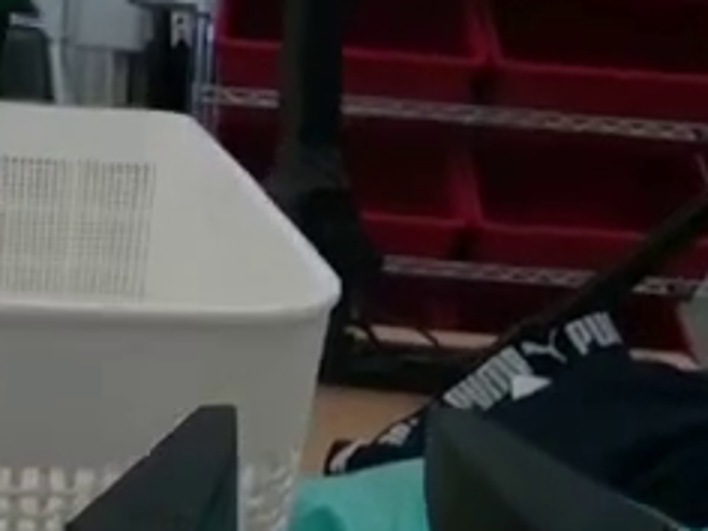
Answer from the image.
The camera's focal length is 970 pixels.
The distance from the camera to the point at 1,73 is 61 cm.
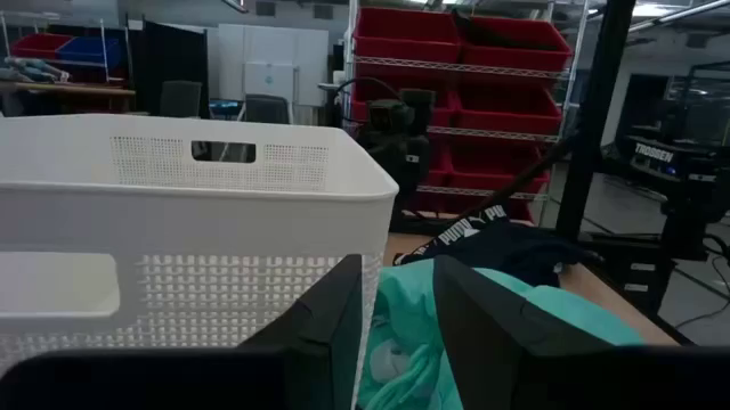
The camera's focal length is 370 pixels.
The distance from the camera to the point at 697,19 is 418 cm.
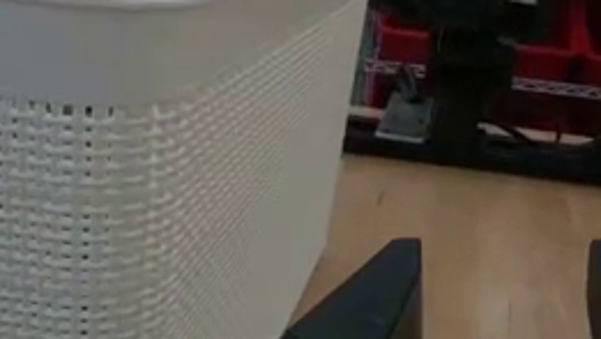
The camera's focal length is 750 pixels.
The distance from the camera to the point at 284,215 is 39 cm.
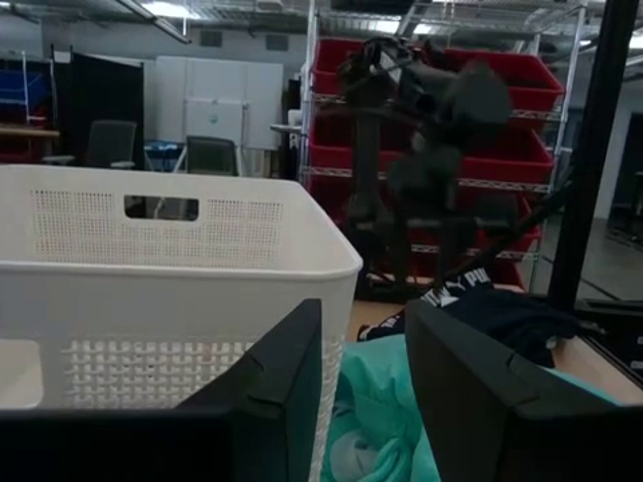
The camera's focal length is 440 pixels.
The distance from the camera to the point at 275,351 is 8 cm.
